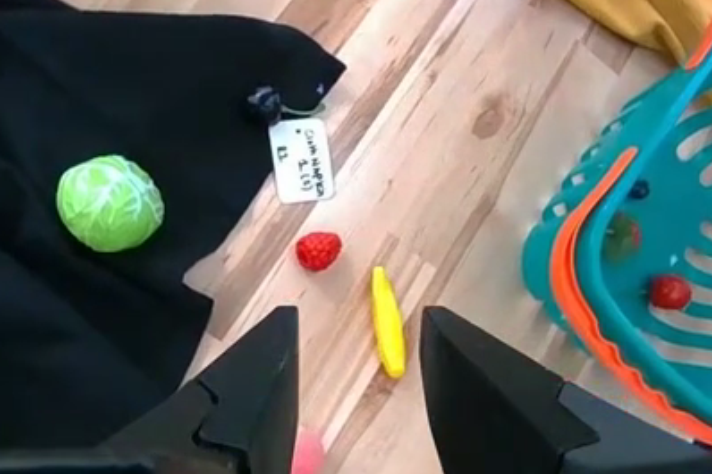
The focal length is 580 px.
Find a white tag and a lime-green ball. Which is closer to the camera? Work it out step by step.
White tag: at (299, 138), depth ≈ 35.6 cm
Lime-green ball: at (111, 210), depth ≈ 28.2 cm
Comparison: 28.2 < 35.6
Closer to the camera: lime-green ball
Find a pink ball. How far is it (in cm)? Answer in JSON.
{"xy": [310, 446], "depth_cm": 32.2}
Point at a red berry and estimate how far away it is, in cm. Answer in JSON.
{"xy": [319, 247], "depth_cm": 33.7}
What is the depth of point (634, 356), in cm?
30.2
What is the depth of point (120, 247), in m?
0.294
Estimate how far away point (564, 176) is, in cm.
41.0
